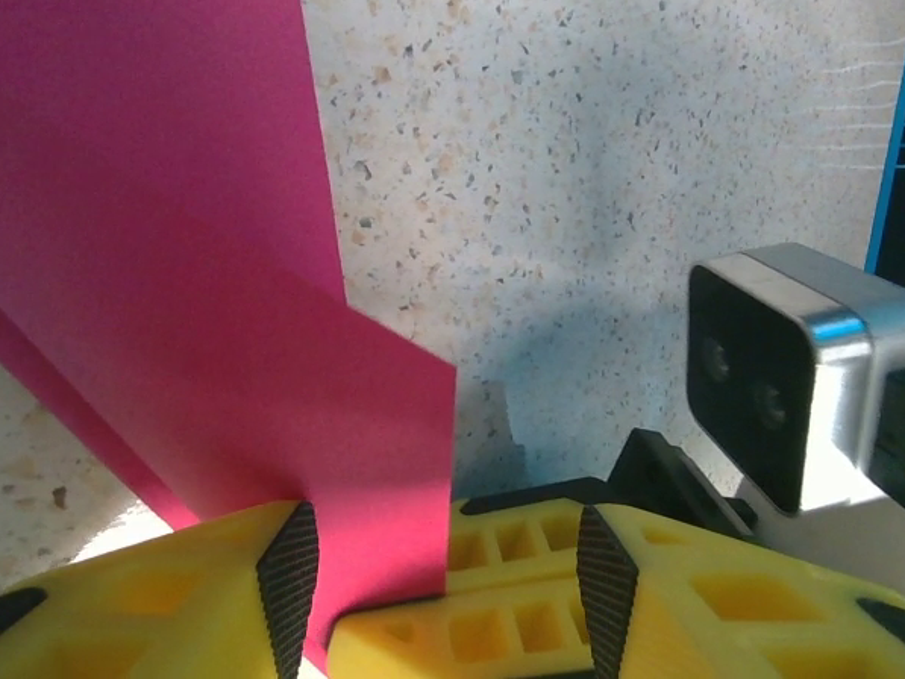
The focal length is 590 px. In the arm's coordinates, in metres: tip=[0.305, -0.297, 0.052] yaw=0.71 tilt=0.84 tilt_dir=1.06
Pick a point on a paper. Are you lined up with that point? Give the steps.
Paper: pixel (147, 270)
Where the gripper would land, going straight down: (395, 502)
Gap right in the picture ≈ -0.031 m
Gap up in the picture ≈ 0.042 m
Picture right, in the arm's axes = (cos(yaw), sin(yaw)) = (cos(0.71), sin(0.71)) = (0.758, 0.652)
Picture up, in the arm's axes = (-sin(yaw), cos(yaw)) = (-0.652, 0.758)
Move = gap right × picture right + gap up × picture up = -0.031 × (0.758, 0.652) + 0.042 × (-0.652, 0.758) = (-0.051, 0.012) m
New position = tip + move = (0.305, -0.297) + (-0.051, 0.012) = (0.254, -0.285) m
Length of the move = √((-0.051)² + 0.012²) = 0.052 m
Lined up (within 0.02 m)? 0.052 ≥ 0.02, so no
